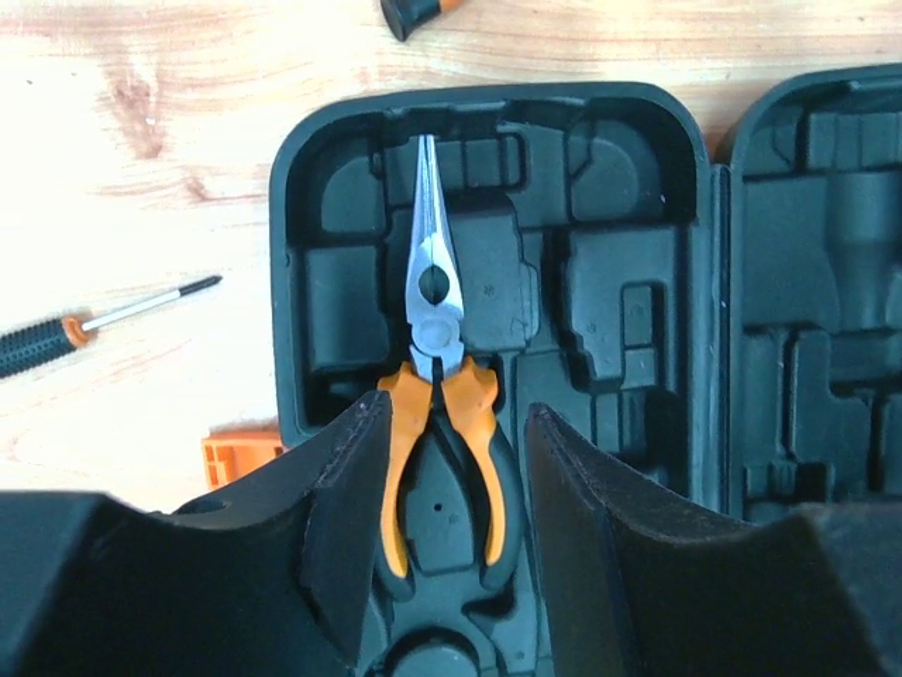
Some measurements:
After swapping the positions of the small screwdriver @ (38, 344) and the pliers @ (433, 296) in an editor, which side of the small screwdriver @ (38, 344) is the pliers @ (433, 296) on, left or right?
left

If the small screwdriver @ (38, 344) and the pliers @ (433, 296) were accidentally swapped, on which side of the pliers @ (433, 296) would the small screwdriver @ (38, 344) then be, right or left?
right

